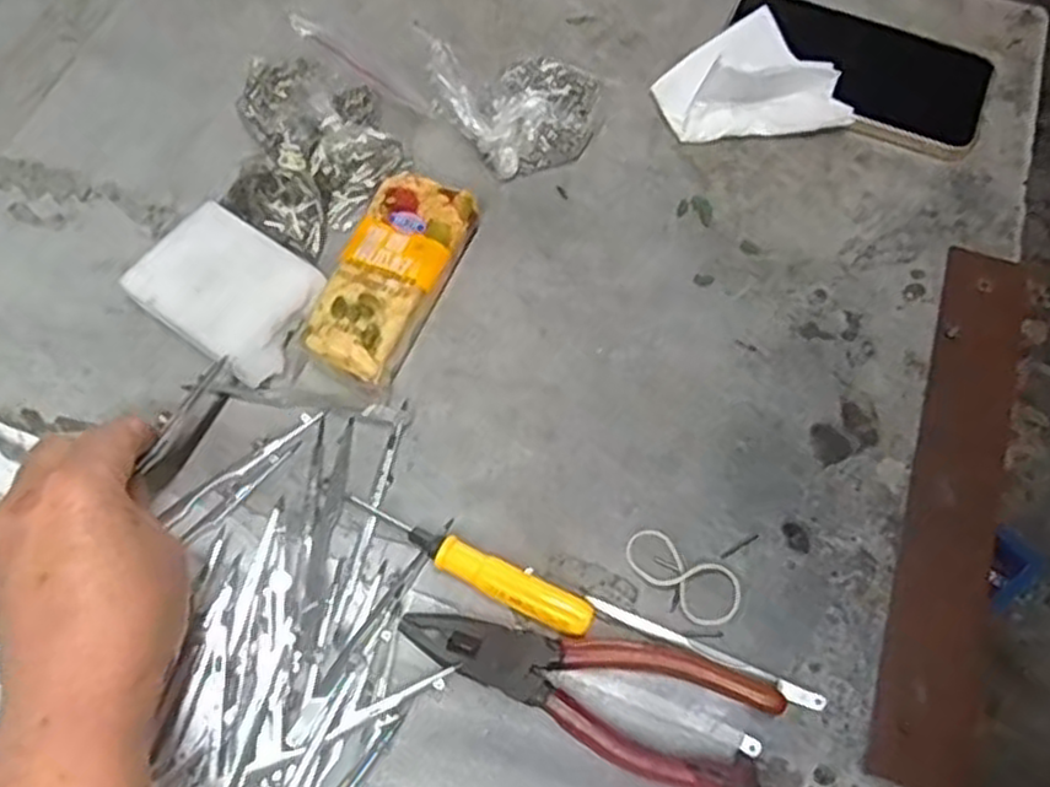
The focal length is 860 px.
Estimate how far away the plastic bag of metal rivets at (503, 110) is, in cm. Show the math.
Opposite edges: (428, 81), (596, 117)
Physical size across the view ≈ 9.1 cm
Apparent size = √((596 - 428)² + (117 - 81)²) = 172 px
Distance from the camera = focal length × physical size / apparent size = 860 × 9.1 / 172 = 45.5 cm
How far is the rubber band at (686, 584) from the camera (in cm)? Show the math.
Opposite edges: (633, 533), (736, 617)
Physical size across the view ≈ 5.7 cm
Apparent size = √((736 - 633)² + (617 - 533)²) = 133 px
Distance from the camera = focal length × physical size / apparent size = 860 × 5.7 / 133 = 36.9 cm
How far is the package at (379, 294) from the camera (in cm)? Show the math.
Opposite edges: (440, 183), (335, 373)
Physical size across the view ≈ 10.4 cm
Apparent size = √((440 - 335)² + (373 - 183)²) = 217 px
Distance from the camera = focal length × physical size / apparent size = 860 × 10.4 / 217 = 41.2 cm
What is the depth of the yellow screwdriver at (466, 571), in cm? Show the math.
Opposite edges: (353, 501), (594, 618)
Physical size across the view ≈ 11.3 cm
Apparent size = √((594 - 353)² + (618 - 501)²) = 268 px
Distance from the camera = focal length × physical size / apparent size = 860 × 11.3 / 268 = 36.3 cm
